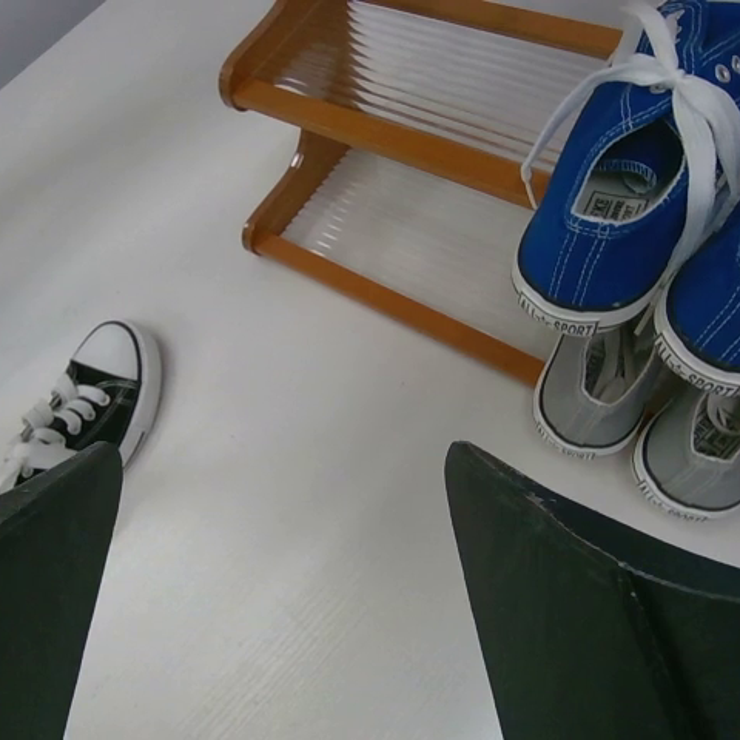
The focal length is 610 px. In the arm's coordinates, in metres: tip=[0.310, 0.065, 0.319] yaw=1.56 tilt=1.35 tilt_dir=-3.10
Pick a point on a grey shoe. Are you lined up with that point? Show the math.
Grey shoe: at (706, 450)
Where the gripper would land if lowered straight down: (380, 604)
Error right in the image ≈ 0.188 m
Error up in the image ≈ 0.063 m
Image right, in the arm's axes = (cos(yaw), sin(yaw)) = (cos(1.56), sin(1.56)) = (0.011, 1.000)
Image up, in the arm's axes = (-sin(yaw), cos(yaw)) = (-1.000, 0.011)
Move = error right × image right + error up × image up = 0.188 × (0.011, 1.000) + 0.063 × (-1.000, 0.011) = (-0.061, 0.189) m
New position = tip + move = (0.310, 0.065) + (-0.061, 0.189) = (0.249, 0.254) m
Distance to move = √((-0.061)² + 0.189²) = 0.199 m
Lined up (within 0.02 m)? 0.199 ≥ 0.02, so no
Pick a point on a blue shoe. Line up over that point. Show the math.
Blue shoe: at (723, 309)
Where the gripper would land if lowered straight down: (380, 604)
Error right in the image ≈ 0.158 m
Error up in the image ≈ 0.082 m
Image right, in the arm's axes = (cos(yaw), sin(yaw)) = (cos(1.56), sin(1.56)) = (0.011, 1.000)
Image up, in the arm's axes = (-sin(yaw), cos(yaw)) = (-1.000, 0.011)
Move = error right × image right + error up × image up = 0.158 × (0.011, 1.000) + 0.082 × (-1.000, 0.011) = (-0.080, 0.159) m
New position = tip + move = (0.310, 0.065) + (-0.080, 0.159) = (0.230, 0.224) m
Distance to move = √((-0.080)² + 0.159²) = 0.178 m
Lined up before the move (within 0.02 m)? 0.178 ≥ 0.02, so no
